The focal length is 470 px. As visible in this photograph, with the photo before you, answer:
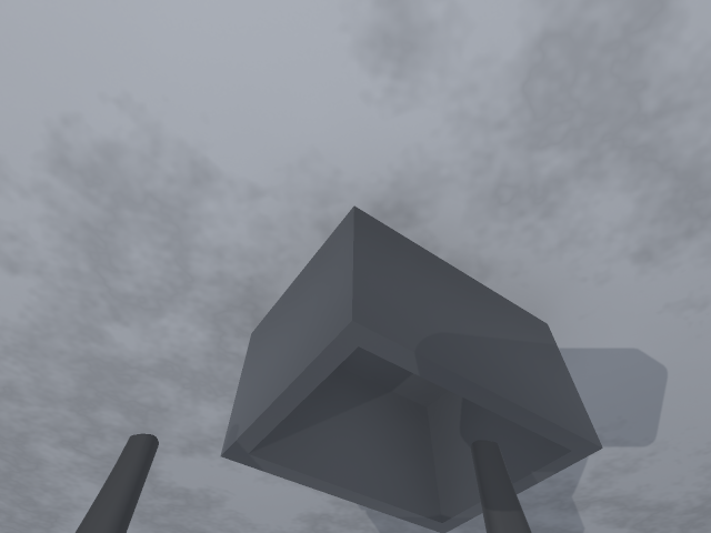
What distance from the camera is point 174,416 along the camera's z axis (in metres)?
0.243

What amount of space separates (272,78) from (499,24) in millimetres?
66

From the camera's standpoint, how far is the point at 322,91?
142 mm

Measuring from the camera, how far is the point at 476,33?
132 mm

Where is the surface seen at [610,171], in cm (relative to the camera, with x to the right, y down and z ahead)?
(8.5, -3.2, 15.7)

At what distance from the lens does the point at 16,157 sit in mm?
155

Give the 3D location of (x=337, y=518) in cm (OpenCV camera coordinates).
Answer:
(-1.2, 16.5, 31.0)

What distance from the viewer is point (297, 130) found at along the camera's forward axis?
5.87 inches

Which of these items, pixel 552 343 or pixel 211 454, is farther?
pixel 211 454

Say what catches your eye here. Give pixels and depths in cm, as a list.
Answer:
- bin (388, 409): 21.4 cm

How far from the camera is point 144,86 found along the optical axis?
5.55 inches

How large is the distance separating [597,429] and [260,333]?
0.183 metres

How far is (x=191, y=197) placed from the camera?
16.4 centimetres

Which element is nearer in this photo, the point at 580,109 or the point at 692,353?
the point at 580,109

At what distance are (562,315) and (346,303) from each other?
113 millimetres

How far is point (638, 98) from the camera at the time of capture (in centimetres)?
14.2

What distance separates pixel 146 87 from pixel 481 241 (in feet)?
0.402
